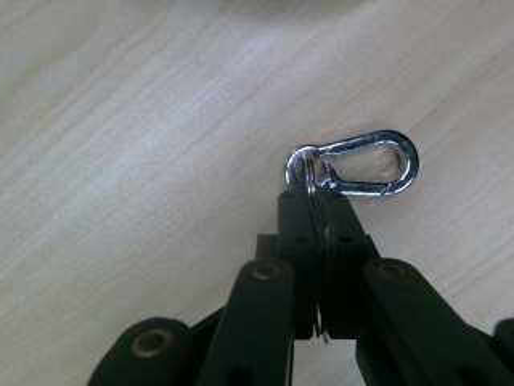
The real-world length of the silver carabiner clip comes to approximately 48 millimeters.
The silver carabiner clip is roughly 20 millimeters across.
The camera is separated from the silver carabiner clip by 125 millimeters.
